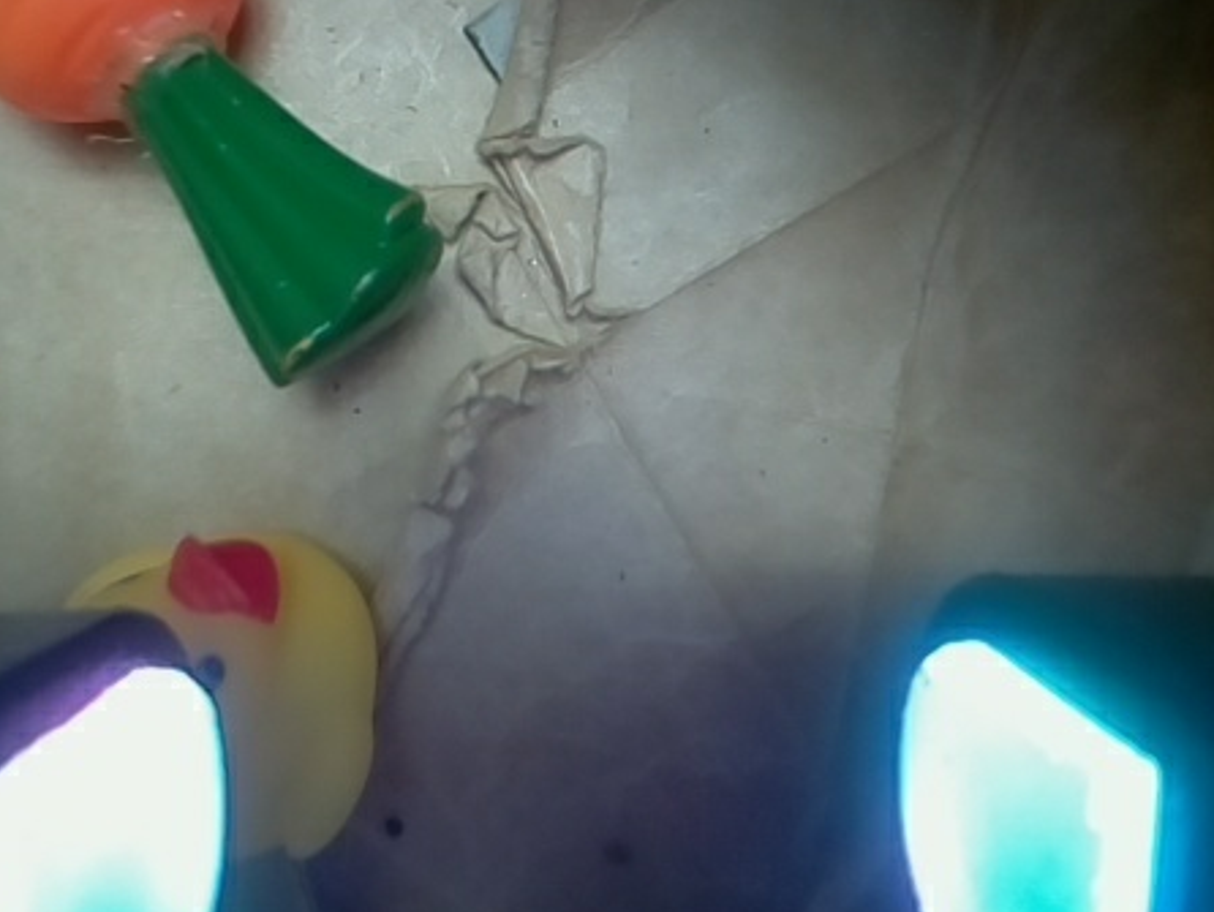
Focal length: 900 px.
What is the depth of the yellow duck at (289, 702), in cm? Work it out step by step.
Physical size ≈ 2.9 cm
Edges: (179, 541), (355, 797)
Apparent size = √((355 − 179)² + (797 − 541)²) = 311 px
Distance = focal length × physical size ÷ apparent size = 900 × 2.9 ÷ 311 = 8.4 cm
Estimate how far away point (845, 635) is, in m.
0.101
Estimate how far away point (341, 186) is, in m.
0.079
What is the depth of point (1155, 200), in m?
0.098
